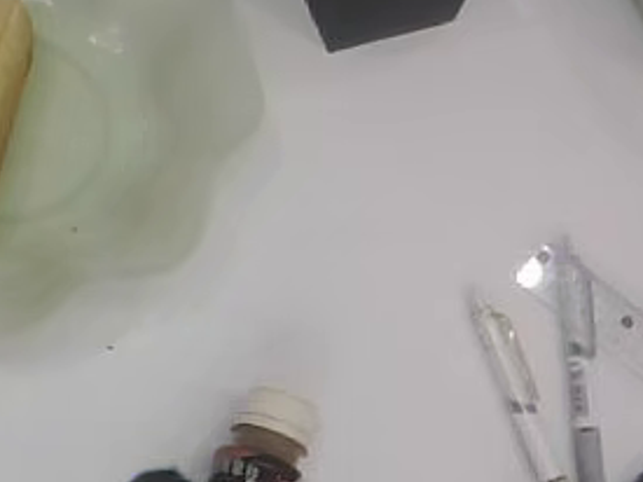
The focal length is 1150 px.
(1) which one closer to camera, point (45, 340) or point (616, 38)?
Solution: Point (45, 340) is closest.
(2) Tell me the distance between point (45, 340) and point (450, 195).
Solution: Roughly 19.8 cm.
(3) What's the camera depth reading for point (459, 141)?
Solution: Roughly 56.3 cm from the viewpoint.
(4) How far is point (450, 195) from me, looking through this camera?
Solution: It's 55.2 cm away.
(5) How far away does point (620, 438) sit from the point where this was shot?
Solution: 52.7 cm from the camera.
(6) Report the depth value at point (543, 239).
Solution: Its depth is about 55.3 cm.
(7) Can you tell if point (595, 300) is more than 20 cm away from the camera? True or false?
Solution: true
